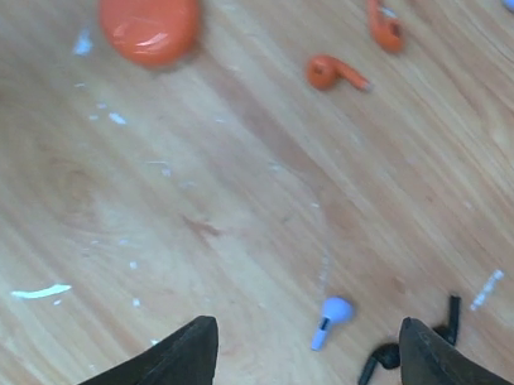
(1) Would the orange disc be left of centre in a horizontally flipped copy of this image?
Solution: no
(2) If I want a cropped picture showing the small orange earbud near <325, 68> without the orange disc, should I cut from the left or right side?
Solution: left
